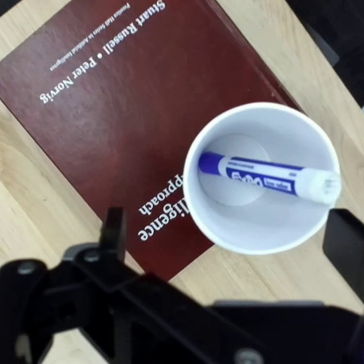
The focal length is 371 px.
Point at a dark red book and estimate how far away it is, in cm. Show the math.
Position in the image: (114, 111)
Endpoints: (70, 182), (243, 38)
Size in pixels = √((243 − 70)² + (182 − 38)²) = 225 px
True size ≈ 19.2 cm
Depth = focal length × true size ÷ size in pixels = 371 × 19.2 ÷ 225 = 31.7 cm
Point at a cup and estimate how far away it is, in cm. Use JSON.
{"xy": [260, 230], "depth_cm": 23.6}
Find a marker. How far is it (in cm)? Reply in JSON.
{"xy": [253, 174], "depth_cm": 21.4}
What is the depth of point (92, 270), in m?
0.11
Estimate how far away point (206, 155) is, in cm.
27.7
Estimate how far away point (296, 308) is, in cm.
9.6
